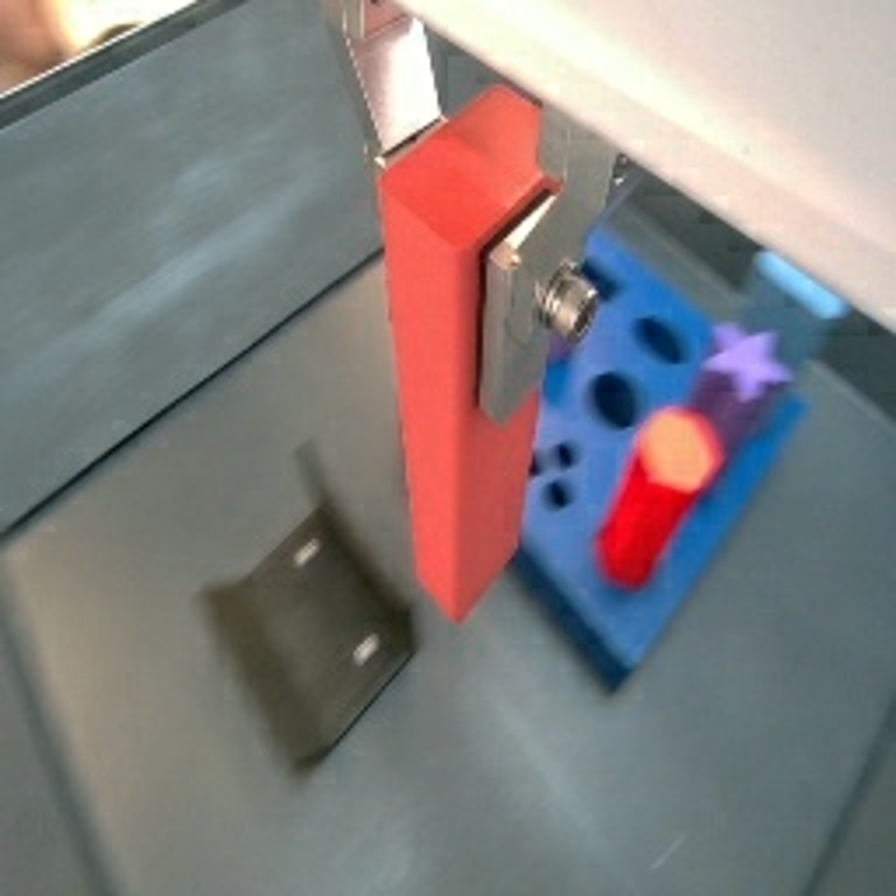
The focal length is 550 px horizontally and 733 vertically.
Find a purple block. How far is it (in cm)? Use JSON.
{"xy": [743, 379], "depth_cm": 31.1}
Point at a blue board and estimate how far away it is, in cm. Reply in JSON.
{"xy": [645, 348], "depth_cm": 48.6}
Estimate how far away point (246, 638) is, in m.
0.384
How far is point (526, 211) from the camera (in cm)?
11.6
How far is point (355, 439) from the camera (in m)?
0.477
